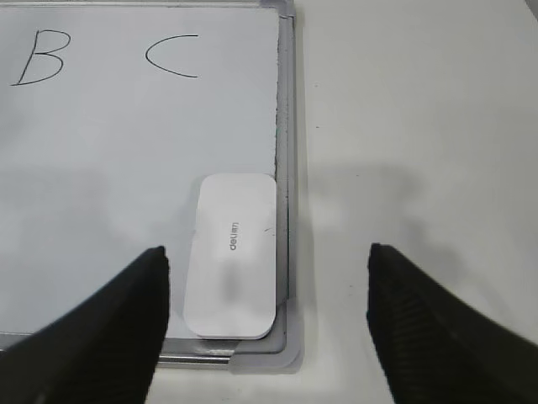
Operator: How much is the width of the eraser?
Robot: About 6 cm
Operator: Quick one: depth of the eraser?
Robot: About 29 cm
